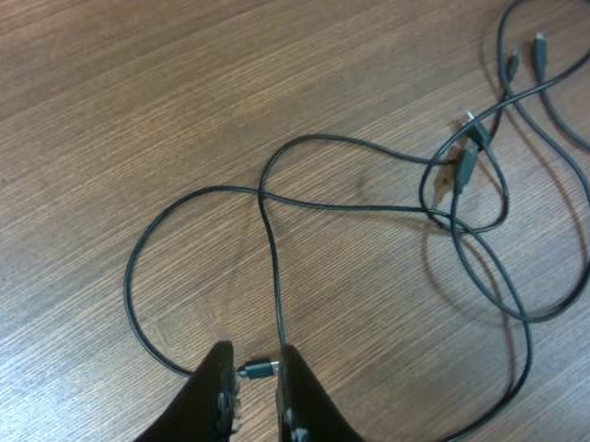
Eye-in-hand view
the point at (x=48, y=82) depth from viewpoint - 28.5 centimeters
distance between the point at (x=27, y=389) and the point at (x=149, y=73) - 24.0 centimeters
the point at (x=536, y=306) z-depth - 31.9 centimeters
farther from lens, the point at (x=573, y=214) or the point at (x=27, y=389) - The point at (x=573, y=214)
